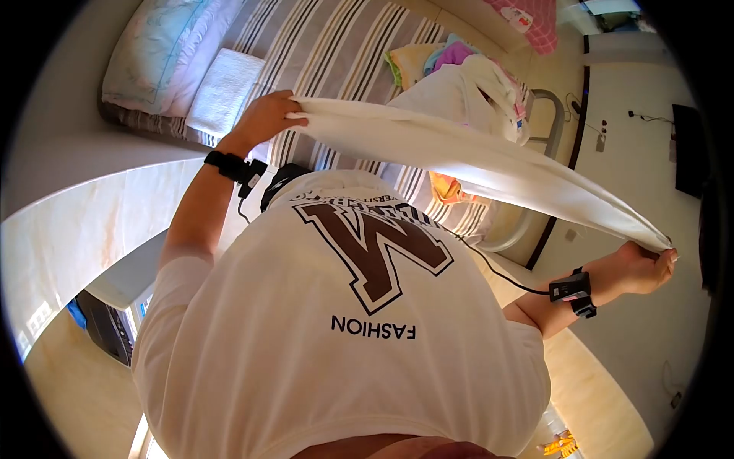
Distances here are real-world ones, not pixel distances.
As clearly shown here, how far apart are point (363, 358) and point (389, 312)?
4.4 centimetres

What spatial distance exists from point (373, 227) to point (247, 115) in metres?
0.28

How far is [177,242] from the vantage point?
25.3cm

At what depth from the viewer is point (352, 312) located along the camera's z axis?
6.73 inches

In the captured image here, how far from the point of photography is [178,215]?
0.25m

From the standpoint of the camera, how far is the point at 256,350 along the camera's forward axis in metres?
0.14

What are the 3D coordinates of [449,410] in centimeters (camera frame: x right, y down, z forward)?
(6.7, 12.9, 13.1)

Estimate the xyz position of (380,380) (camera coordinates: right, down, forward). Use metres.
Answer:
(0.014, 0.097, 0.138)

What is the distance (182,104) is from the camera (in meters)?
0.55

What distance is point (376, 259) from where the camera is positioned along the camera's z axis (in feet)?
0.66

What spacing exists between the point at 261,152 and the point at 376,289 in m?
0.76

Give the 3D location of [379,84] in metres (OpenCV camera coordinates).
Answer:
(0.067, -0.539, 0.692)

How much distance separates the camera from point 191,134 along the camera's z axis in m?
0.65

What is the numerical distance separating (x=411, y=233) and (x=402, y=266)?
0.05 meters

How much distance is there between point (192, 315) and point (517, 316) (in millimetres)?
419

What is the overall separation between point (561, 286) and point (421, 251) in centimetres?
21.5

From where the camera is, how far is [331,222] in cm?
21.6

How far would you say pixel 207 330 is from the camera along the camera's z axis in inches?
5.36
